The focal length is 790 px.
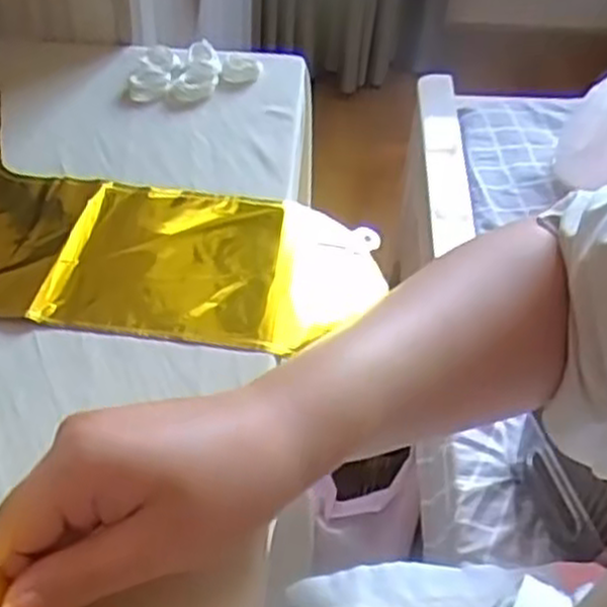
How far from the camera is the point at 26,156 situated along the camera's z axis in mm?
502

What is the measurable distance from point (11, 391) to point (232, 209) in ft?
0.570

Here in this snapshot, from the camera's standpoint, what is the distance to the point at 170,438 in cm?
28.0

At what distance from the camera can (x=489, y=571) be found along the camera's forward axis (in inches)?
25.59

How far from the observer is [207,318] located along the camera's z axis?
0.421 metres

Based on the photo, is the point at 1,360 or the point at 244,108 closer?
the point at 1,360

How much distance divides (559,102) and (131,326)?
0.967 m

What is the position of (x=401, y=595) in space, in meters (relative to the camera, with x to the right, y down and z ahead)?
(0.075, 0.228, 0.627)

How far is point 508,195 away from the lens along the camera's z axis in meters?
1.084

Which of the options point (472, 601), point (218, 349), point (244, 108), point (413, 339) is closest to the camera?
point (413, 339)

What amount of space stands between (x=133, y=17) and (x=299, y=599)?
48.8cm

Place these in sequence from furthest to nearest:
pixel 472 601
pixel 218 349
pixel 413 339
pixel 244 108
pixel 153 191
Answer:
pixel 472 601 → pixel 244 108 → pixel 153 191 → pixel 218 349 → pixel 413 339

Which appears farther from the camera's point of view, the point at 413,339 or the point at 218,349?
the point at 218,349

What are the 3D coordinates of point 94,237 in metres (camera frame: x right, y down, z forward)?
(-0.123, -0.039, 0.457)

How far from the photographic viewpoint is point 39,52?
613 mm

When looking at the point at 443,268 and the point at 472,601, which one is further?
the point at 472,601

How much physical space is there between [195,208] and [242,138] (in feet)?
0.256

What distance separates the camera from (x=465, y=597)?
621mm

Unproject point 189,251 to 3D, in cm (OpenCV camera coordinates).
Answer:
(-6.6, -3.0, 45.6)

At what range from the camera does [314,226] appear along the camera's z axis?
0.483m

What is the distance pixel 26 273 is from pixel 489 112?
92.6 cm

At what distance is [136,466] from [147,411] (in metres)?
0.031

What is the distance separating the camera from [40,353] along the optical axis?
393 millimetres
